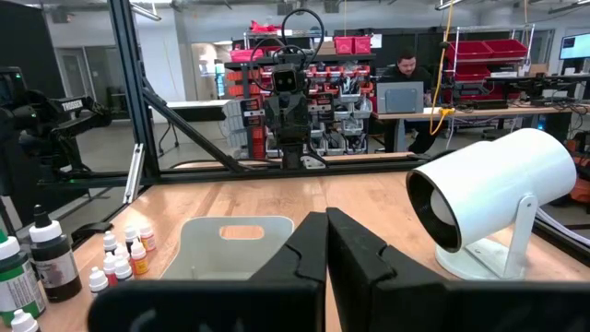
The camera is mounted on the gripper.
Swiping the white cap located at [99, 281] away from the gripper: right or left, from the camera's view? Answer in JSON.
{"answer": "left"}
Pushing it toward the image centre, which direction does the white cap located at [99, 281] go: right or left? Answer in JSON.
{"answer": "right"}
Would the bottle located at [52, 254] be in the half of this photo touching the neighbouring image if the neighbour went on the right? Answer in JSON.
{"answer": "no"}
